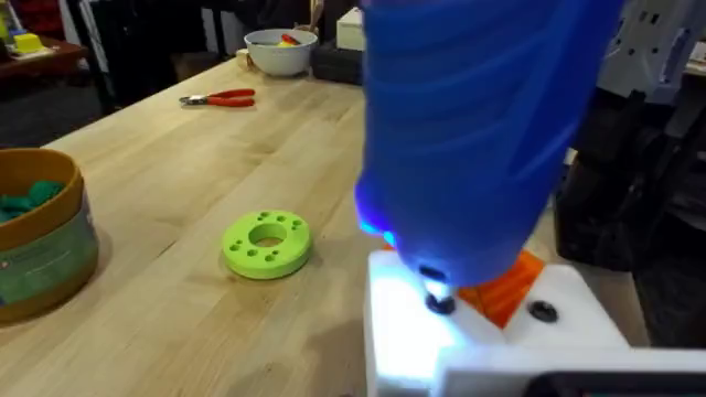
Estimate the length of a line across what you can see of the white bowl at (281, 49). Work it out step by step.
Actual size: about 12.3 cm
Edge pixels: (248, 52), (310, 52)
Apparent size = 310 - 248 = 62 px
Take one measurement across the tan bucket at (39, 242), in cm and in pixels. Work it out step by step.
Actual size: about 14.5 cm
Edge pixels: (49, 150), (49, 309)
Apparent size = 309 - 150 = 159 px
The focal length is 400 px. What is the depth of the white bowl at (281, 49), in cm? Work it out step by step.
Depth = focal length * actual size / apparent size = 400 * 12.3 / 62 = 79.4 cm
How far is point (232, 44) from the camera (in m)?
2.71
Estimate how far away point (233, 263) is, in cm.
37.4
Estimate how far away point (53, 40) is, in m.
1.43
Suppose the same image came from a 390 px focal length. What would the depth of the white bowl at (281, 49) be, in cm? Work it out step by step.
Depth = focal length * actual size / apparent size = 390 * 12.3 / 62 = 77.4 cm
